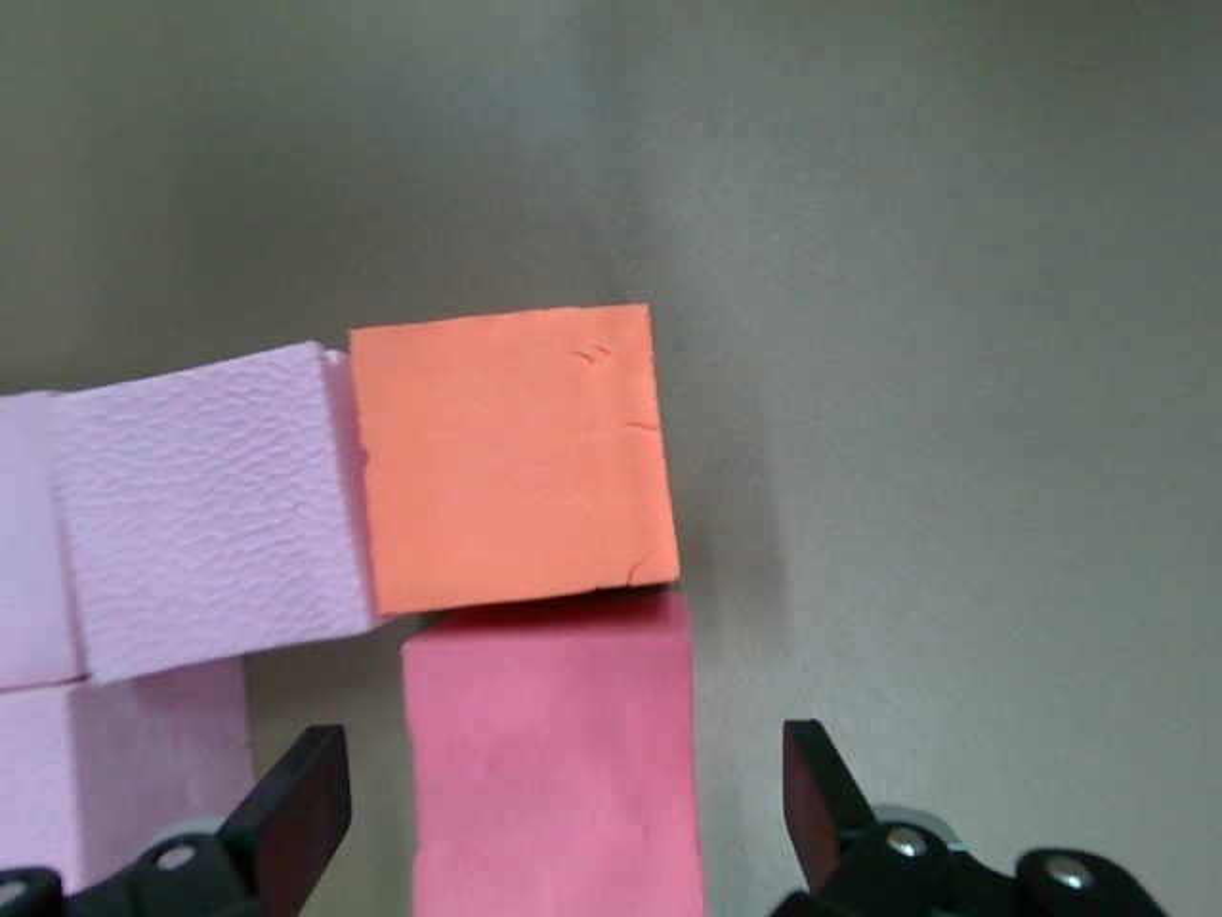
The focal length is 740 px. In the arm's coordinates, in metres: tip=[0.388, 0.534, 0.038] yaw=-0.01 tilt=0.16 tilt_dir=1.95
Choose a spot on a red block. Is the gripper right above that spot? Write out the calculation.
Red block: at (554, 765)
Spot straight below the gripper: (566, 730)
Error right in the picture ≈ 0.000 m
Error up in the picture ≈ 0.000 m
Picture right, in the arm's axes = (cos(yaw), sin(yaw)) = (cos(-0.01), sin(-0.01)) = (1.000, -0.010)
Picture up, in the arm's axes = (-sin(yaw), cos(yaw)) = (0.010, 1.000)
Move = error right × picture right + error up × picture up = 0.000 × (1.000, -0.010) + 0.000 × (0.010, 1.000) = (0.000, 0.000) m
Target = tip + move = (0.388, 0.534) + (0.000, 0.000) = (0.388, 0.534) m
Distance to move = √(0.000² + 0.000²) = 0.000 m
Lined up (within 0.02 m)? 0.000 < 0.02, so yes
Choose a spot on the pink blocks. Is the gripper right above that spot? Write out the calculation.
Pink blocks: at (210, 516)
Spot straight below the gripper: (566, 730)
Error right in the picture ≈ -0.070 m
Error up in the picture ≈ 0.048 m
Picture right, in the arm's axes = (cos(yaw), sin(yaw)) = (cos(-0.01), sin(-0.01)) = (1.000, -0.010)
Picture up, in the arm's axes = (-sin(yaw), cos(yaw)) = (0.010, 1.000)
Move = error right × picture right + error up × picture up = -0.070 × (1.000, -0.010) + 0.048 × (0.010, 1.000) = (-0.070, 0.049) m
Target = tip + move = (0.388, 0.534) + (-0.070, 0.049) = (0.318, 0.583) m
Distance to move = √((-0.070)² + 0.049²) = 0.085 m
Lined up (within 0.02 m)? 0.085 ≥ 0.02, so no
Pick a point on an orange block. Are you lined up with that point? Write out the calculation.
Orange block: at (512, 459)
Spot straight below the gripper: (566, 730)
Error right in the picture ≈ -0.010 m
Error up in the picture ≈ 0.060 m
Picture right, in the arm's axes = (cos(yaw), sin(yaw)) = (cos(-0.01), sin(-0.01)) = (1.000, -0.010)
Picture up, in the arm's axes = (-sin(yaw), cos(yaw)) = (0.010, 1.000)
Move = error right × picture right + error up × picture up = -0.010 × (1.000, -0.010) + 0.060 × (0.010, 1.000) = (-0.009, 0.060) m
Target = tip + move = (0.388, 0.534) + (-0.009, 0.060) = (0.379, 0.594) m
Distance to move = √((-0.009)² + 0.060²) = 0.061 m
Lined up (within 0.02 m)? 0.061 ≥ 0.02, so no
